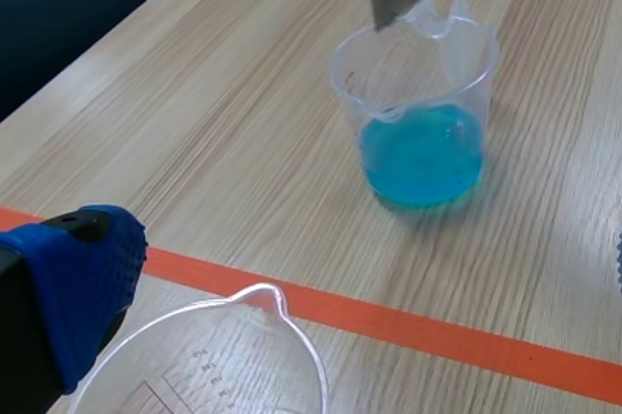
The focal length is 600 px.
Measured across, the blue liquid comes to three inches.
Checking the blue liquid against the strip, the one with less depth is the strip.
